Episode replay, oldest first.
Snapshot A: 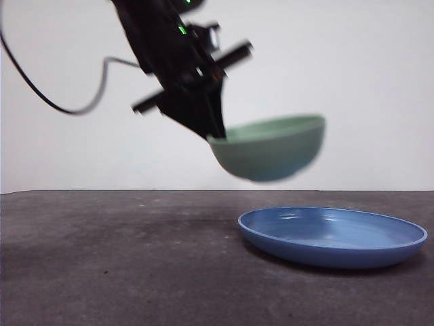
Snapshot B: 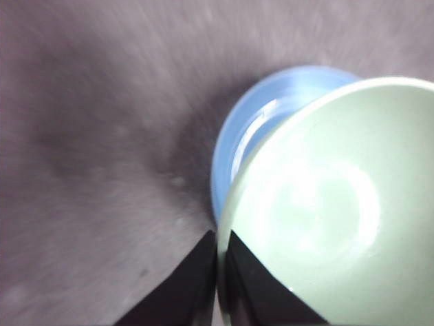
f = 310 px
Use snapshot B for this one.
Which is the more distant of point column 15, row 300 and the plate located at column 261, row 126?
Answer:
the plate located at column 261, row 126
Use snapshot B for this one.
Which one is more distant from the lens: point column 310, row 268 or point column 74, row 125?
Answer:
point column 74, row 125
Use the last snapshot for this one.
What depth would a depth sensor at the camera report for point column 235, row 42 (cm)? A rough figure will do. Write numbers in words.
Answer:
twenty-eight centimetres
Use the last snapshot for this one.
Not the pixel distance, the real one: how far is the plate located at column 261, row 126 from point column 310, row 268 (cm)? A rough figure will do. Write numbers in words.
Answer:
fourteen centimetres
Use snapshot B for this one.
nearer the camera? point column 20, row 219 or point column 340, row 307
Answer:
point column 340, row 307
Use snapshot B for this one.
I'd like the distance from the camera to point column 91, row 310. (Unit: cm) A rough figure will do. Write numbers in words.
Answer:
twenty-one centimetres
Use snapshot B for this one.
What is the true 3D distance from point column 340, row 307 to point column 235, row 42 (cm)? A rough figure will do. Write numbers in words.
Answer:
twenty-two centimetres
